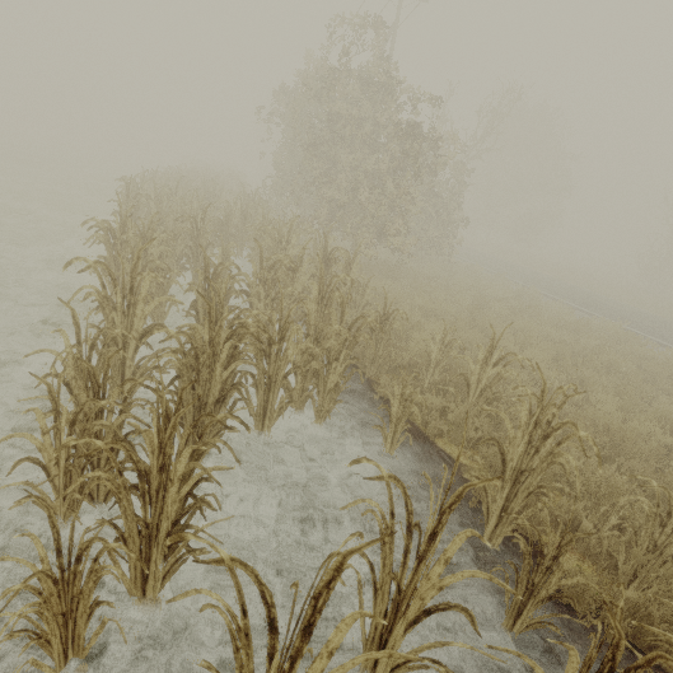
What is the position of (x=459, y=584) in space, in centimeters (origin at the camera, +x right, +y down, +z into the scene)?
(110, 223, 368)

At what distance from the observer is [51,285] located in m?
7.93

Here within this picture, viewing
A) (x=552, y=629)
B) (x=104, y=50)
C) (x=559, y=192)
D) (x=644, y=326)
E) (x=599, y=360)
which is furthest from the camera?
(x=104, y=50)

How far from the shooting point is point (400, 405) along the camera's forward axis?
488 centimetres

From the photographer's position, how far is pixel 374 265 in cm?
1494

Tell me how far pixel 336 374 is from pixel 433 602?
8.50 ft

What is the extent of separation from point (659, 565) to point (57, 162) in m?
34.7

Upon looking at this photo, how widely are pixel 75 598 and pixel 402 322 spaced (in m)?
6.94

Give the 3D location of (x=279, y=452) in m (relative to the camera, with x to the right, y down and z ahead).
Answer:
(-0.69, 1.39, 4.84)

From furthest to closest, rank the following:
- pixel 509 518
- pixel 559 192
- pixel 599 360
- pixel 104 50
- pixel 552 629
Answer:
1. pixel 104 50
2. pixel 559 192
3. pixel 599 360
4. pixel 509 518
5. pixel 552 629

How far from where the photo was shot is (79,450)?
3.07 meters

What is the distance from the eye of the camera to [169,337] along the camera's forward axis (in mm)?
3642

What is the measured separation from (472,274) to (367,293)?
11.0 meters

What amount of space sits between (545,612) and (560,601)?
17cm

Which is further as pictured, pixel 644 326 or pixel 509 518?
pixel 644 326

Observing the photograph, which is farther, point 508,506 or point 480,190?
point 480,190

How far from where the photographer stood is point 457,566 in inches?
152

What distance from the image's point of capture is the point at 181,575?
321 centimetres

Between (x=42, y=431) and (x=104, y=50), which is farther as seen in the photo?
(x=104, y=50)

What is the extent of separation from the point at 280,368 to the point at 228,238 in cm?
875

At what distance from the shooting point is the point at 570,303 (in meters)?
18.5
